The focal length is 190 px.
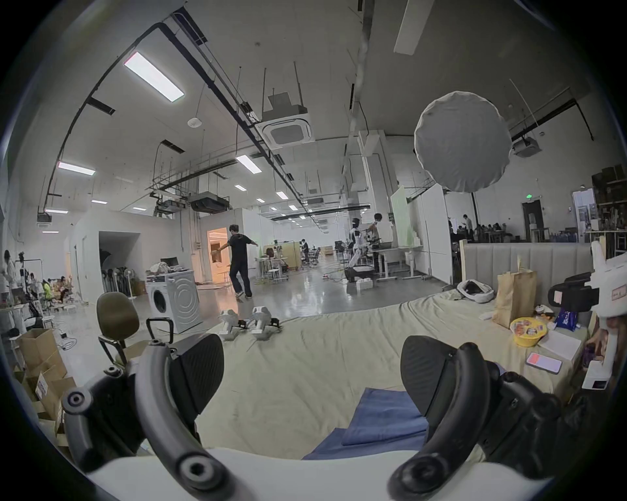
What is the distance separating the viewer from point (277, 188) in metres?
7.654

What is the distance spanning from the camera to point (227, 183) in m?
7.095

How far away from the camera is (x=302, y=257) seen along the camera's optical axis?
7.407 m

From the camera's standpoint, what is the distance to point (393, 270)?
4.881m

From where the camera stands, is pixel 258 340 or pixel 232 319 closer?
pixel 258 340

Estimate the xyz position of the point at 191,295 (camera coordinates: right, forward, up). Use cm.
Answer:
(-177.9, 227.3, -63.9)

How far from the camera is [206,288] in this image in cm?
584.0

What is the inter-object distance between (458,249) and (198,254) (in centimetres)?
868.6

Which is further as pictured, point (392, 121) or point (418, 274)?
point (392, 121)

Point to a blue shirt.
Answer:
(382, 420)

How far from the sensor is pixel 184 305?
6.871 ft

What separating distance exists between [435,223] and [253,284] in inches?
213.74

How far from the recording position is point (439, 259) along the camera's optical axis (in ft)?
9.551

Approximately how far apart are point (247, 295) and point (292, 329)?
374.5 centimetres

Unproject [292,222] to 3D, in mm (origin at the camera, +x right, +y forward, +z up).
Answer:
(-882, 7731, 1205)

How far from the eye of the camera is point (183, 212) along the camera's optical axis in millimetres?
6444

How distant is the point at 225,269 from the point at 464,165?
25.495ft

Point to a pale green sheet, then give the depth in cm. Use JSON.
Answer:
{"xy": [305, 365], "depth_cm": 65.0}

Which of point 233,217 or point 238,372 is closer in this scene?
point 238,372
